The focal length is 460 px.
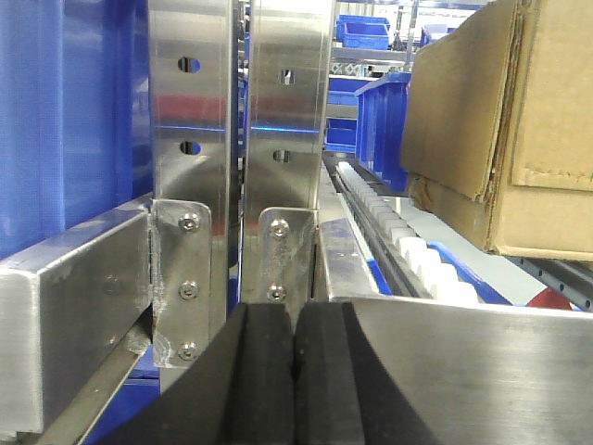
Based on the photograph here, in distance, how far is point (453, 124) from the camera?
1.362ft

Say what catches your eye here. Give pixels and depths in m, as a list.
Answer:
- rail [482,372]: 0.150 m
- box [500,130]: 0.325 m

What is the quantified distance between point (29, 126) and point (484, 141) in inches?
11.76

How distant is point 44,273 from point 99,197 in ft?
0.381

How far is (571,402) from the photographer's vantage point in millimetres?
159

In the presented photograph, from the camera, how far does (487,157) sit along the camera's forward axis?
1.110ft

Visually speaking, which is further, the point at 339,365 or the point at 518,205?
the point at 518,205

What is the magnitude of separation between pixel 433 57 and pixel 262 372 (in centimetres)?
50.6

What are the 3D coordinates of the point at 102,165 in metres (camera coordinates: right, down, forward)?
(-0.110, -0.022, 0.275)

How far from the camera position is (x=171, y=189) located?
11.09 inches

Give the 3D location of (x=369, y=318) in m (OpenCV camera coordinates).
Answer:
(0.024, 0.034, 0.134)

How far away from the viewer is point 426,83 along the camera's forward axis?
1.723ft

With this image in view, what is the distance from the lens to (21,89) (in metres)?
0.201

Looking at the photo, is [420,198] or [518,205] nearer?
[518,205]

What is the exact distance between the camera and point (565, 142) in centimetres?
30.3

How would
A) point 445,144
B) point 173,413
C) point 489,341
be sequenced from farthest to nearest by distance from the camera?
point 445,144 > point 489,341 > point 173,413

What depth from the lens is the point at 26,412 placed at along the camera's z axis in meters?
0.166

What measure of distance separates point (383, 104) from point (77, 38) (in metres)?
0.636
